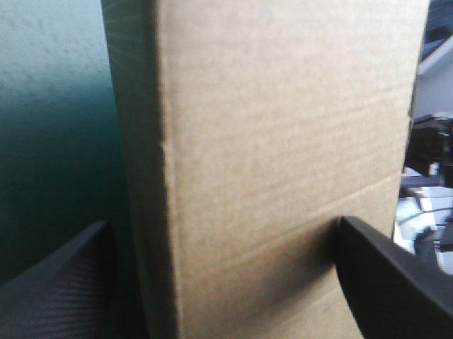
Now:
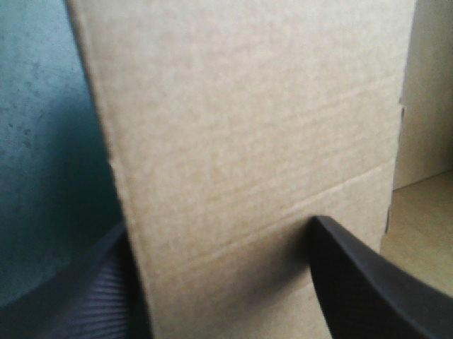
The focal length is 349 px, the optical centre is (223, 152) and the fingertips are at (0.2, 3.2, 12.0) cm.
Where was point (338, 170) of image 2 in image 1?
[357, 176]
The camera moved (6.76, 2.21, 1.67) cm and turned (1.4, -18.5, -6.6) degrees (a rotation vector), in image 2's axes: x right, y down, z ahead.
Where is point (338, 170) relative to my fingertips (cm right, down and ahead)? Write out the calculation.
In image 1: (357, 176)
Lens distortion: small
With the camera's turn undone = (357, 176) rotated by (-1.4, 18.5, 6.6) degrees = (506, 216)
Disparity in x = 506 - 338 = 168 px
Pixels from centre = 506 - 223 = 283 px
Depth = (focal length · move right - pixels from centre · move ahead) / disparity = (349 · 6.76 - 283 · 1.67) / 168 = (2359.24 - 472.61) / 168 = 1886.63 / 168 = 11.2 cm
Right of the camera = (x - centre x) · depth / focal length = (338 - 223) · 11.2 / 349 = 3.7 cm
Down from the camera = (y - centre y) · depth / focal length = (170 - 152) · 11.2 / 349 = 0.6 cm
From the fingertips = (right, down, depth) - fingertips = (3.7, 0.6, 11.2) - (0.2, 3.2, 12.0) = (3.5, -2.6, -0.8) cm
Between the fingers? no
